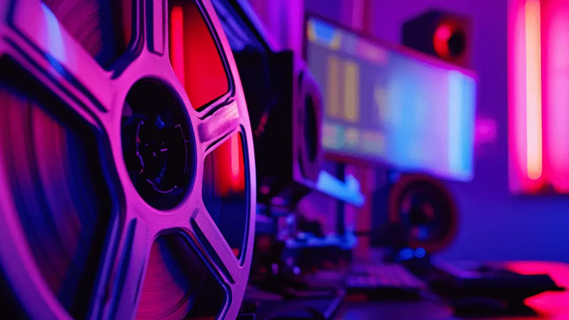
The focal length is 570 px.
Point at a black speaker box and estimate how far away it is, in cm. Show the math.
Position in the image: (282, 124)
Edge pixels: (274, 53), (293, 205)
Apparent size = √((293 - 274)² + (205 - 53)²) = 153 px
Physical size ≈ 22.4 cm
Distance = focal length × physical size / apparent size = 570 × 22.4 / 153 = 83.5 cm
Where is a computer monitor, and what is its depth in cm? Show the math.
Position in the image: (391, 104)
Edge pixels: (305, 47), (472, 156)
Apparent size = √((472 - 305)² + (156 - 47)²) = 199 px
Physical size ≈ 57.4 cm
Distance = focal length × physical size / apparent size = 570 × 57.4 / 199 = 164.4 cm
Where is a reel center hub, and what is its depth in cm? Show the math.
Position in the image: (157, 145)
Edge pixels: (147, 80), (167, 208)
Apparent size = √((167 - 147)² + (208 - 80)²) = 130 px
Physical size ≈ 10.0 cm
Distance = focal length × physical size / apparent size = 570 × 10.0 / 130 = 43.8 cm
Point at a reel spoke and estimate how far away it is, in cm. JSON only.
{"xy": [130, 276], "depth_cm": 37.9}
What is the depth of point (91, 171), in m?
0.370
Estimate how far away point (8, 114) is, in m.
0.325
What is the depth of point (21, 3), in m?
0.315
